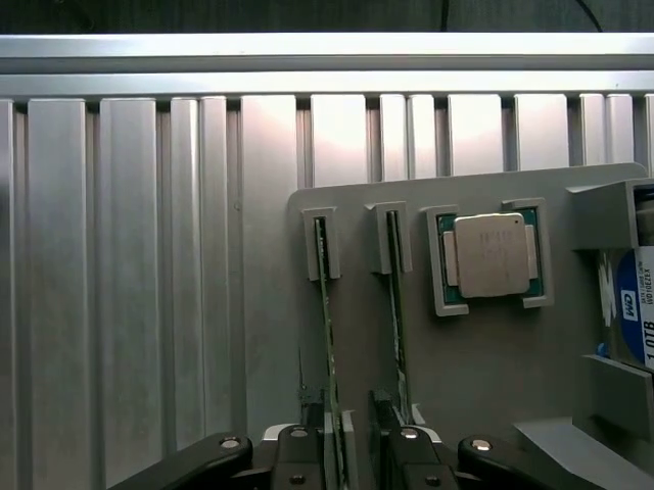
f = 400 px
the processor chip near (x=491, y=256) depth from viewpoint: 20.9 centimeters.
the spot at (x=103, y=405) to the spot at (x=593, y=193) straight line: 29.0 centimeters.
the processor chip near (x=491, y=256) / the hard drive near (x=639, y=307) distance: 7.3 centimeters.
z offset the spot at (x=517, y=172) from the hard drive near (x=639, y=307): 3.4 centimeters.
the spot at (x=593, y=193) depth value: 21.0 centimeters.
